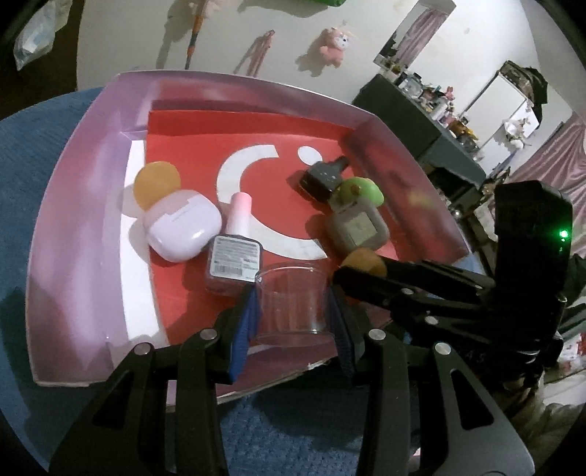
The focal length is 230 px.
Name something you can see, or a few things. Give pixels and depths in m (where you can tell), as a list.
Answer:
- orange disc (156, 183): 0.129 m
- lilac earbud case (181, 227): 0.125 m
- nail polish bottle (234, 256): 0.132 m
- clear plastic cup (293, 304)
- red-lined box (73, 227)

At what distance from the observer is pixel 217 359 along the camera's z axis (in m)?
0.066

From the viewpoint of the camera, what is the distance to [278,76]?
1.101 metres

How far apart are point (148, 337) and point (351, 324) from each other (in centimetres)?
11.2

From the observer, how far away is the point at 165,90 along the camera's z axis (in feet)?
0.503

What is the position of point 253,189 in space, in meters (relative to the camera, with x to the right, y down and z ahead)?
(-0.033, -0.039, 0.196)

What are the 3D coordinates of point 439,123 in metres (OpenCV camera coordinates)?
(1.054, -0.777, 1.206)

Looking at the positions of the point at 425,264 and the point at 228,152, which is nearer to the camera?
the point at 425,264

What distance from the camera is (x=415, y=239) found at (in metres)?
0.243

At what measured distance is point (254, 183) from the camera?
0.200m

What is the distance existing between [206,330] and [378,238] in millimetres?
151

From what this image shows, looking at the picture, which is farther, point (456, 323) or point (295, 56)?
point (295, 56)

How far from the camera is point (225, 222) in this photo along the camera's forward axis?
16.7cm

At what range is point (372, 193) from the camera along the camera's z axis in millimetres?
206

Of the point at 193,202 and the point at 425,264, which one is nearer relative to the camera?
the point at 193,202

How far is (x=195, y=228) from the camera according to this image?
0.128 m

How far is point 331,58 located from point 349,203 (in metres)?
1.246

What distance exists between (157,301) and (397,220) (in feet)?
0.875
